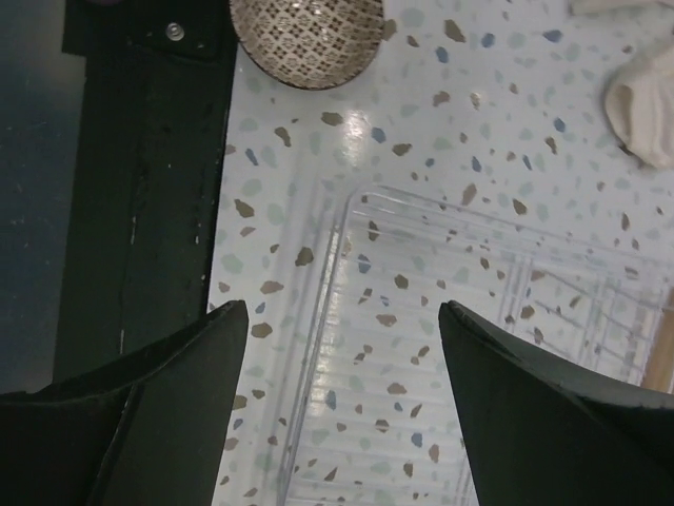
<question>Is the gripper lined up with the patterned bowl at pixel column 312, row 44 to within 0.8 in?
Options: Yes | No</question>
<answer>No</answer>
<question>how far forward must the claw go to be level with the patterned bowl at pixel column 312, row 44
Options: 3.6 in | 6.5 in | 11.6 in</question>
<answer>11.6 in</answer>
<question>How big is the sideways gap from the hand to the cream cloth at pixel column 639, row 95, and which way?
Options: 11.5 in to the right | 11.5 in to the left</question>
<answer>11.5 in to the right</answer>
